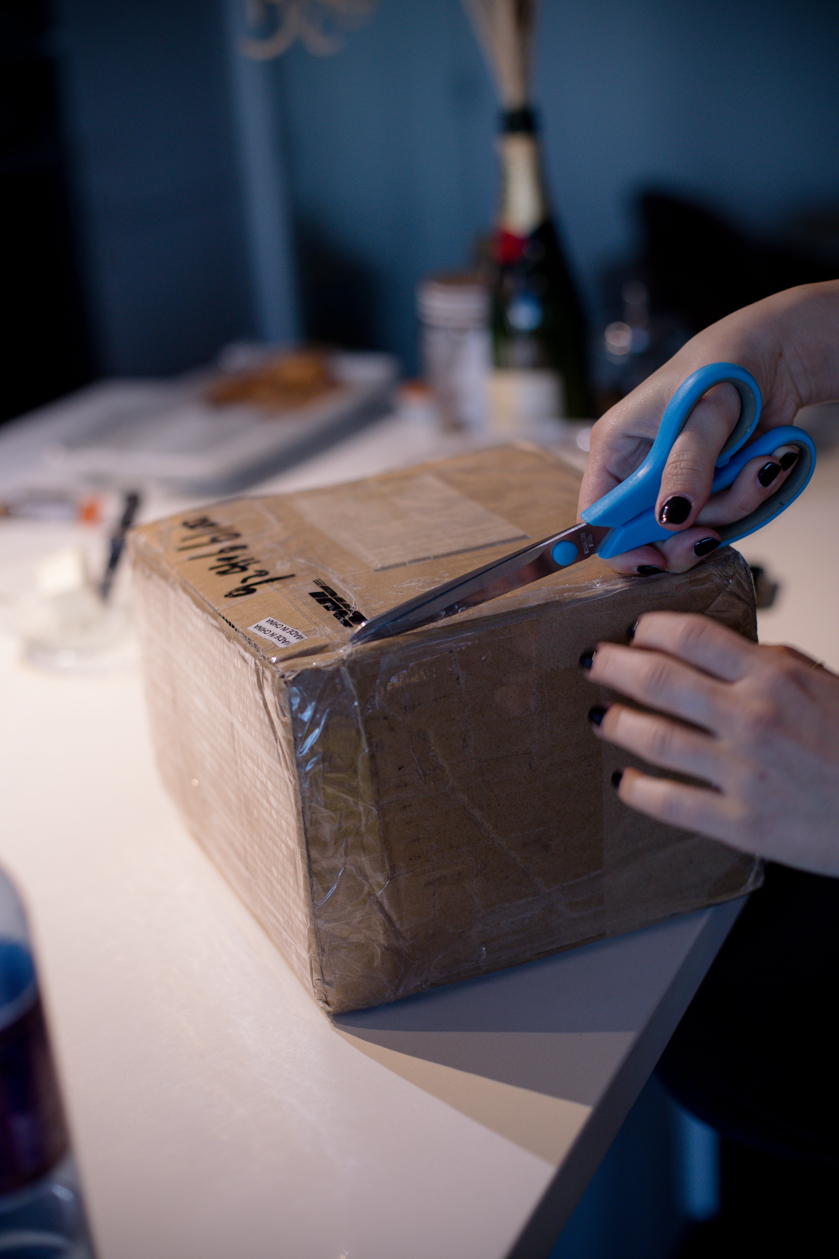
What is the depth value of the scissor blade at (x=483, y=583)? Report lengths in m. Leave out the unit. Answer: 0.665
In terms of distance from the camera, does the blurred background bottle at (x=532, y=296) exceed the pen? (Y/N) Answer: Y
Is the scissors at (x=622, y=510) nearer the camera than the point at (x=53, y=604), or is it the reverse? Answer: scissors at (x=622, y=510)
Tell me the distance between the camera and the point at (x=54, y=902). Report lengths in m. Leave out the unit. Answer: 0.765
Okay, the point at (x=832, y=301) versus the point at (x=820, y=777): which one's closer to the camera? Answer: point at (x=820, y=777)
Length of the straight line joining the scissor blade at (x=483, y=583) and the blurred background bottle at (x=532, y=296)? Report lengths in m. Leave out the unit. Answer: 0.647
